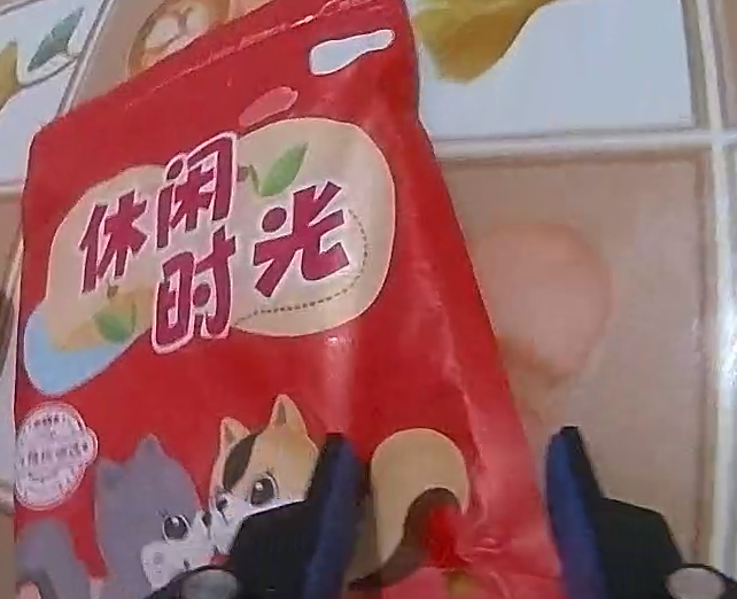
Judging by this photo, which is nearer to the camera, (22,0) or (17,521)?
(17,521)

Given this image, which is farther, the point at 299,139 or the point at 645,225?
the point at 299,139

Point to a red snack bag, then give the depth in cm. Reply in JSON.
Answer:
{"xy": [247, 306], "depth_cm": 14.9}

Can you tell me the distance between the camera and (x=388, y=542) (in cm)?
12.2

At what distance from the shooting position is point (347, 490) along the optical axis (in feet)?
0.35

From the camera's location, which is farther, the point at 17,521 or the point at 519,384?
the point at 17,521

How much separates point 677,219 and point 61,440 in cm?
14.6

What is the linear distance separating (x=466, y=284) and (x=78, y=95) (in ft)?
0.53

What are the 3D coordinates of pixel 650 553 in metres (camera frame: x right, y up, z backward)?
(0.035, -0.033, -0.081)

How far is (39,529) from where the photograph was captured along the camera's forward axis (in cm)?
15.1

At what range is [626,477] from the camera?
0.392 ft

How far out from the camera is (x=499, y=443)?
12.3 centimetres

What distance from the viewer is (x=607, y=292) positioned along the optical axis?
0.13 m

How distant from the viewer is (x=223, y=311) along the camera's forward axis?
15.1cm

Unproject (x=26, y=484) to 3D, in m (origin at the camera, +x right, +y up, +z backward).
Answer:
(-0.086, -0.046, -0.157)

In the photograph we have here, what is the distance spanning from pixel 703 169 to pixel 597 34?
1.73 inches

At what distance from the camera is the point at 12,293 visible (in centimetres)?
20.4

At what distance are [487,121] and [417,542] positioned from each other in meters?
0.09
